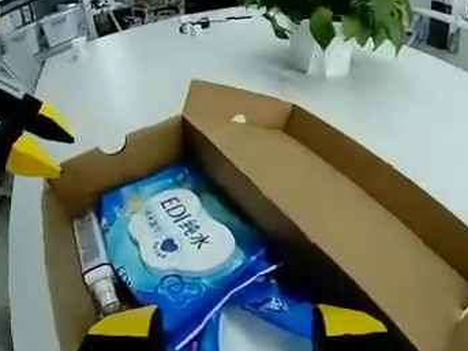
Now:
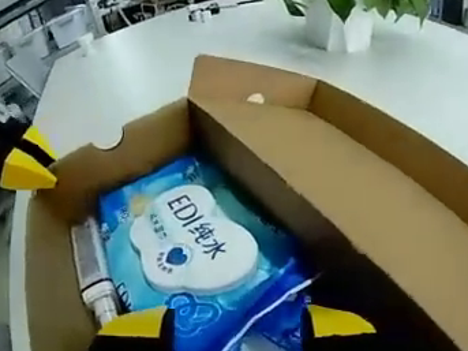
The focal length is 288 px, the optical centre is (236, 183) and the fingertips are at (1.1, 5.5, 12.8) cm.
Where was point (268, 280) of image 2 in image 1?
[242, 265]
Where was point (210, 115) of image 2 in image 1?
[201, 132]
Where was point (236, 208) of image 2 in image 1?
[219, 209]
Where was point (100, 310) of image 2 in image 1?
[99, 290]
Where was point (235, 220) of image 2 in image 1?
[217, 219]
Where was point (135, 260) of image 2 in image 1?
[133, 248]
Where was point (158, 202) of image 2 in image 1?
[153, 202]
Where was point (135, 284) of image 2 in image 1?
[133, 267]
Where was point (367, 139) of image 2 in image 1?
[333, 159]
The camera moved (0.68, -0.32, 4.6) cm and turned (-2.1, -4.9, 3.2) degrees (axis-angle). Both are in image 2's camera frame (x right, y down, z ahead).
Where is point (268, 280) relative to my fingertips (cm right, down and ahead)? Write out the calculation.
Same point in image 1: (242, 265)
Lens distortion: small
With the camera's turn undone = (242, 265) rotated by (2.1, 4.9, -3.2) degrees = (271, 253)
Parallax in y = 253 - 280 = -27 px
Pixels from centre = 253 - 183 = 70 px
Depth = (focal length * move down - pixels from centre * move ahead) / parallax = (288 * (-0.32) - 70 * 4.6) / (-27) = (-92.16 - 322) / (-27) = -414.16 / (-27) = 15.3 cm
Right of the camera ~ 1.8 cm
Down from the camera ~ 5.4 cm
Offset = (right, down, depth) - fingertips = (1.8, 5.4, 15.3) - (1.1, 5.5, 12.8) = (0.7, -0.1, 2.5) cm
If I closed now, would that point be between the fingertips? no
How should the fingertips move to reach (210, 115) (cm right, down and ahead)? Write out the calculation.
Same point in image 1: (201, 132)
Lens distortion: too large to triangulate
Estimated depth ~ 20.5 cm
Right of the camera ~ -1.9 cm
Down from the camera ~ -5.0 cm
Offset = (right, down, depth) - fingertips = (-1.9, -5.0, 20.5) - (1.1, 5.5, 12.8) = (-3.0, -10.5, 7.7) cm
If I closed now, would that point be between the fingertips? no
